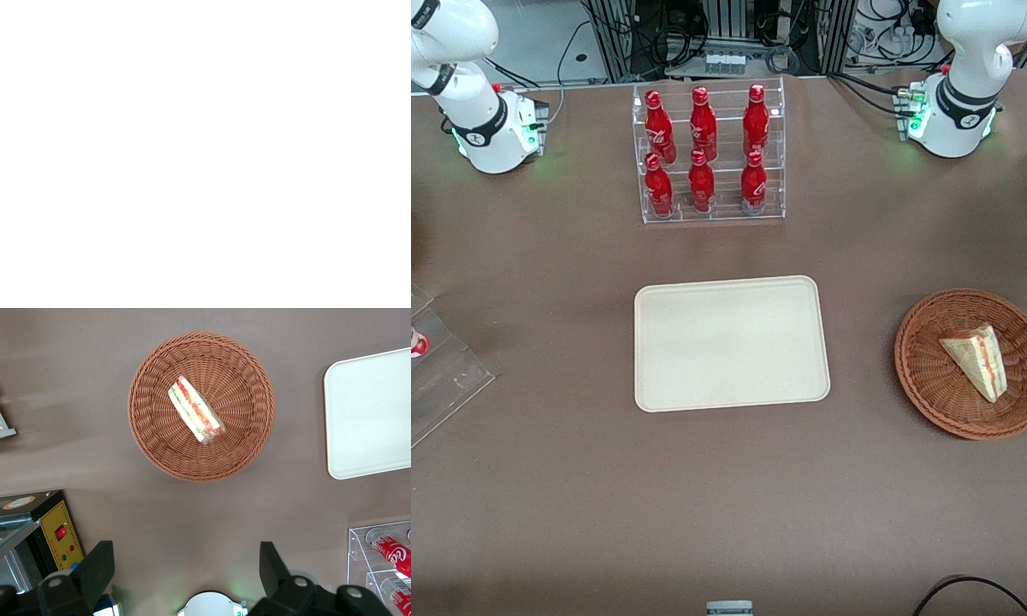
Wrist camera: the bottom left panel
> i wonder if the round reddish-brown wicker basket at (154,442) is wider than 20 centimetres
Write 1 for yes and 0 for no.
1
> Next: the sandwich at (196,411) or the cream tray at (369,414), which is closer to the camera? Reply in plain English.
The sandwich is the nearer one.
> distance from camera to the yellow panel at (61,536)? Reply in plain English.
It's roughly 56.7 centimetres from the lens.
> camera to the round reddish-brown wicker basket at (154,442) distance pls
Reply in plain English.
Roughly 53.9 centimetres.
